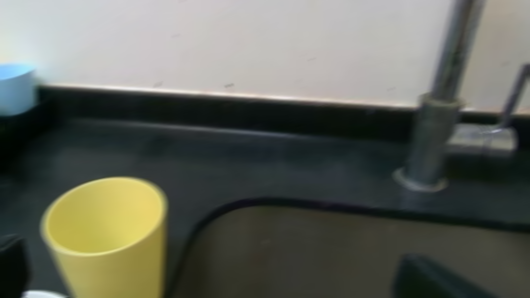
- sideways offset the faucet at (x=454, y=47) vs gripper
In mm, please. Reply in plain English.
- Close to 207 mm right.
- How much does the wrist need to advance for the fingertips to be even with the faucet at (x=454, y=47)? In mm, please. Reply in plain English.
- 257 mm along the approach axis.
